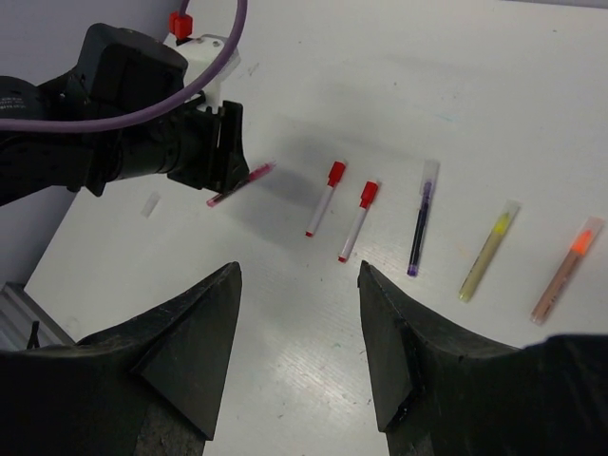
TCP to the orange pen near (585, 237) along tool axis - 0.147 m.
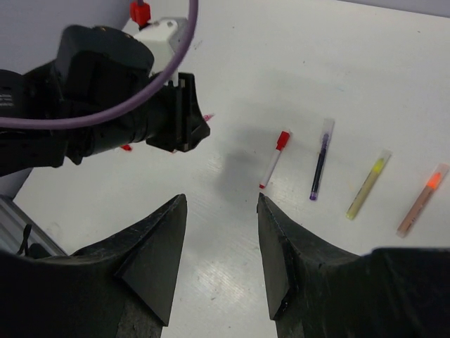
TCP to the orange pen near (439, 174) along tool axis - 0.163 m.
